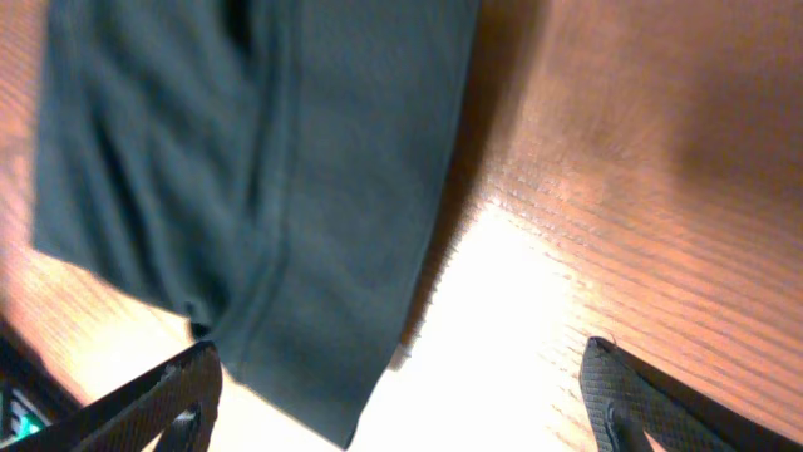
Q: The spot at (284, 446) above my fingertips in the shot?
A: Nope
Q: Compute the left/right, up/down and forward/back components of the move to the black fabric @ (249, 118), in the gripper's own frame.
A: 7.2 centimeters left, 3.6 centimeters up, 12.5 centimeters forward
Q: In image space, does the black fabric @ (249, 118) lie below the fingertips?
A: Nope
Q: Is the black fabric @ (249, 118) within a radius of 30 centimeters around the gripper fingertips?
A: Yep
